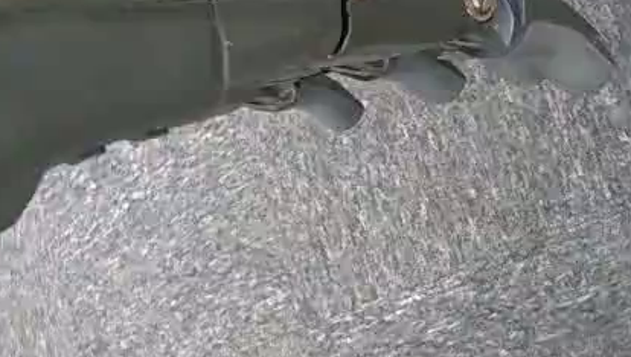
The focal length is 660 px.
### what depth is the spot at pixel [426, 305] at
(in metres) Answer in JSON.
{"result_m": 0.731}

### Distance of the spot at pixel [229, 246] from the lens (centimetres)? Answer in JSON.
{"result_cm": 93.7}

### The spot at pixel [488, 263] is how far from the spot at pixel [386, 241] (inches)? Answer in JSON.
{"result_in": 5.2}

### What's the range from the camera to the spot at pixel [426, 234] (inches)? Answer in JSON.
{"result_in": 29.2}

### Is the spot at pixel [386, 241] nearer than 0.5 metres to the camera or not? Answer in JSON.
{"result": false}

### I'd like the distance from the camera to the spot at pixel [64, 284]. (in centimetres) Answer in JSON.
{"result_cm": 117.9}

